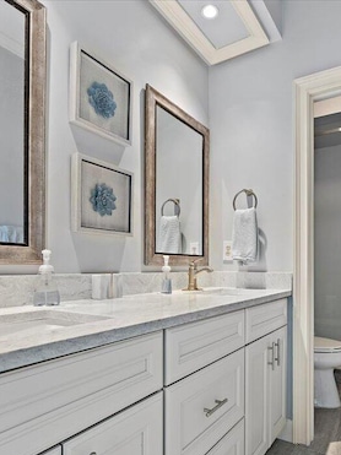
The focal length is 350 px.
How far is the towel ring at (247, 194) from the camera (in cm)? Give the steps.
Endpoints: (232, 201), (258, 201)
Actual size ≈ 15.5 cm
Size in the image = 258 - 232 = 26 px
Distance = focal length · actual size / size in the image = 350 · 15.5 / 26 = 208.7 cm
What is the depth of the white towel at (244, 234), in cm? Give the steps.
Endpoints: (245, 208), (245, 262)
Actual size ≈ 31.2 cm
Size in the image = 262 - 208 = 54 px
Distance = focal length · actual size / size in the image = 350 · 31.2 / 54 = 202.2 cm
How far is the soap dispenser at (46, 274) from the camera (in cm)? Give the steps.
Endpoints: (46, 248), (46, 305)
Actual size ≈ 19.3 cm
Size in the image = 305 - 248 = 57 px
Distance = focal length · actual size / size in the image = 350 · 19.3 / 57 = 118.5 cm
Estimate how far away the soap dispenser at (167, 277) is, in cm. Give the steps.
Endpoints: (166, 255), (166, 294)
Actual size ≈ 19.3 cm
Size in the image = 294 - 255 = 39 px
Distance = focal length · actual size / size in the image = 350 · 19.3 / 39 = 173.2 cm
